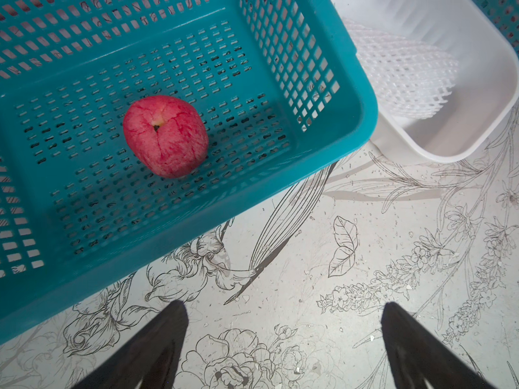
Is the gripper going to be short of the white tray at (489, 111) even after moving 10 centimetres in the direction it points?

yes

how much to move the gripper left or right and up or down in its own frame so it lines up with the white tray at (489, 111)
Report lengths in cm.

right 22; up 5

